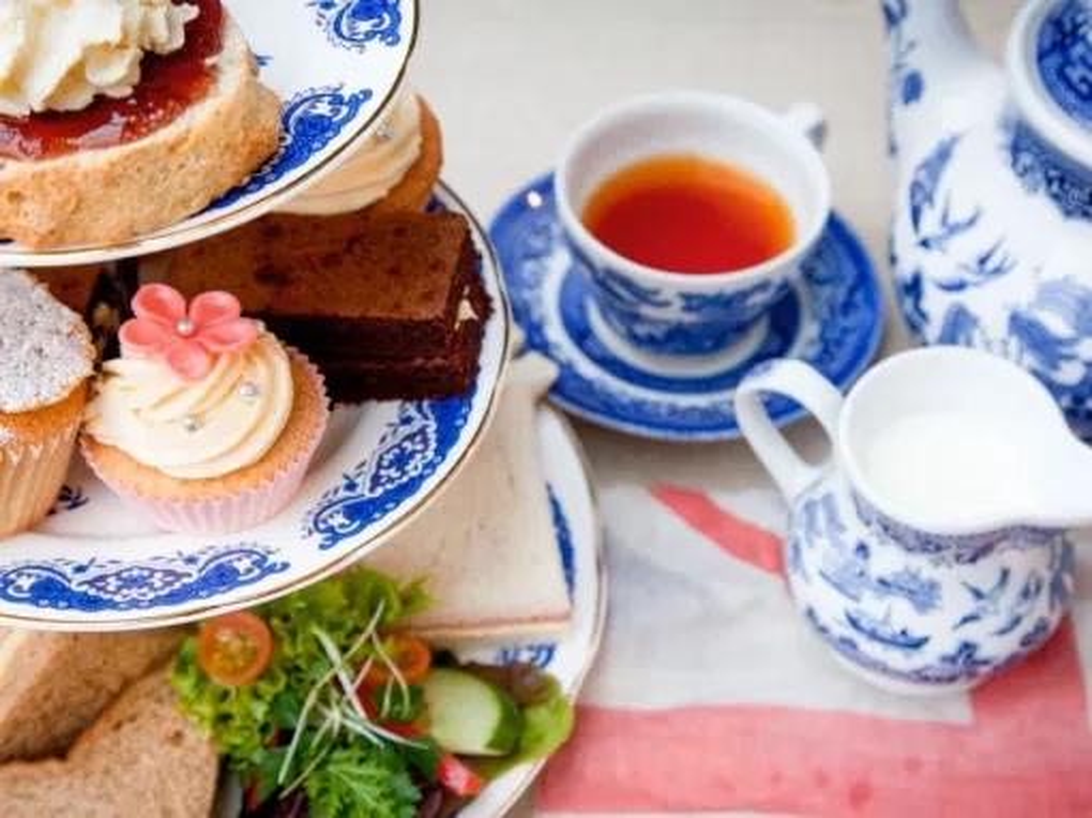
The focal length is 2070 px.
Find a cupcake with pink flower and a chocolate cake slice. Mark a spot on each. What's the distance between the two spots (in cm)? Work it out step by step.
Cupcake with pink flower: pixel (204, 414), depth ≈ 56.5 cm
Chocolate cake slice: pixel (358, 298), depth ≈ 59.9 cm
Difference across the image ≈ 5.1 cm
Depth difference = 59.9 - 56.5 = 3.4 cm
Total distance = √(difference across the image² + depth difference²) = √(5.1² + 3.4²) = 6.1 cm
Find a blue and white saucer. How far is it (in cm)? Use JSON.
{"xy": [679, 386], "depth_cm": 72.2}
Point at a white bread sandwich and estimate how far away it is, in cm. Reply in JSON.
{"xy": [491, 534], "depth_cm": 66.9}
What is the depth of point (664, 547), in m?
0.70
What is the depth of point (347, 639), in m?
0.64
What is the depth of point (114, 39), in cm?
50.0
